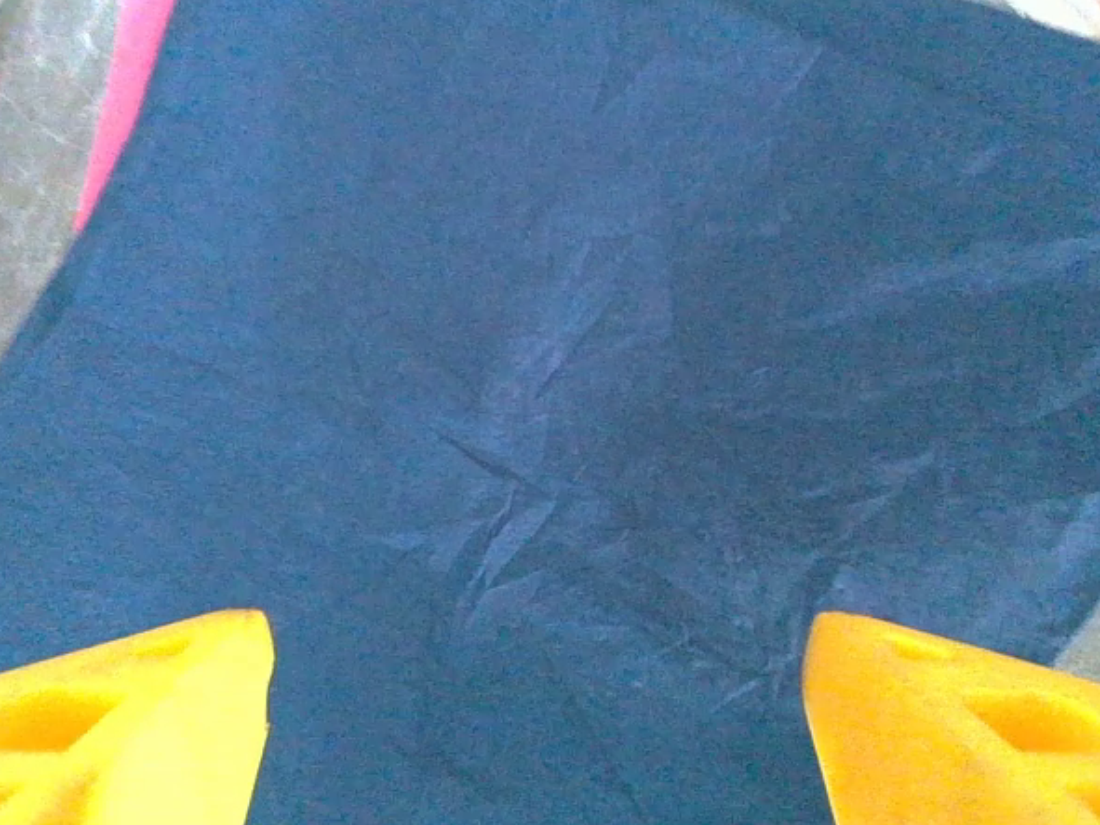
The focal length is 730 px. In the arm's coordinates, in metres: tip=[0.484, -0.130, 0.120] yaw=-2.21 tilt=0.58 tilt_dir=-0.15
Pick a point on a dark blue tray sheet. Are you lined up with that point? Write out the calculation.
Dark blue tray sheet: pixel (550, 306)
Spot straight below the gripper: (604, 580)
Error right in the image ≈ -0.011 m
Error up in the image ≈ 0.049 m
Image right, in the arm's axes = (cos(yaw), sin(yaw)) = (cos(-2.21), sin(-2.21)) = (-0.597, -0.803)
Image up, in the arm's axes = (-sin(yaw), cos(yaw)) = (0.803, -0.597)
Move = error right * image right + error up * image up = -0.011 * (-0.597, -0.803) + 0.049 * (0.803, -0.597) = (0.046, -0.020) m
Goal = tip + move = (0.484, -0.130) + (0.046, -0.020) = (0.530, -0.150) m
Length of the move = sqrt(0.046^2 + (-0.020)^2) = 0.050 m
Lined up (within 0.02 m)? 0.050 >= 0.02, so no
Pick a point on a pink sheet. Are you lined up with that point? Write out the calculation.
Pink sheet: pixel (149, 45)
Spot straight below the gripper: (604, 580)
Error right in the image ≈ -0.102 m
Error up in the image ≈ 0.111 m
Image right, in the arm's axes = (cos(yaw), sin(yaw)) = (cos(-2.21), sin(-2.21)) = (-0.597, -0.803)
Image up, in the arm's axes = (-sin(yaw), cos(yaw)) = (0.803, -0.597)
Move = error right * image right + error up * image up = -0.102 * (-0.597, -0.803) + 0.111 * (0.803, -0.597) = (0.150, 0.016) m
Goal = tip + move = (0.484, -0.130) + (0.150, 0.016) = (0.634, -0.114) m
Length of the move = sqrt(0.150^2 + 0.016^2) = 0.151 m
Lined up (within 0.02 m)? 0.151 >= 0.02, so no
